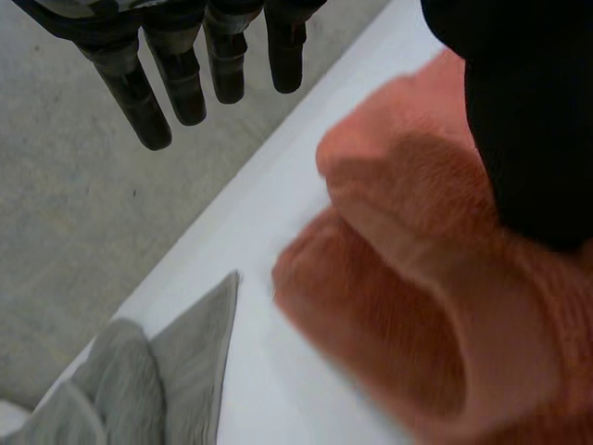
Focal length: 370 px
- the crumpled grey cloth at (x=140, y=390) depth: 24 cm
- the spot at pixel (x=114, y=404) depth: 25 cm
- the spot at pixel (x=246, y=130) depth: 62 cm
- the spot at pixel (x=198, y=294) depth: 33 cm
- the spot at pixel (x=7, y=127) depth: 50 cm
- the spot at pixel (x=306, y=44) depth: 64 cm
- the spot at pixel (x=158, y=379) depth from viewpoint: 26 cm
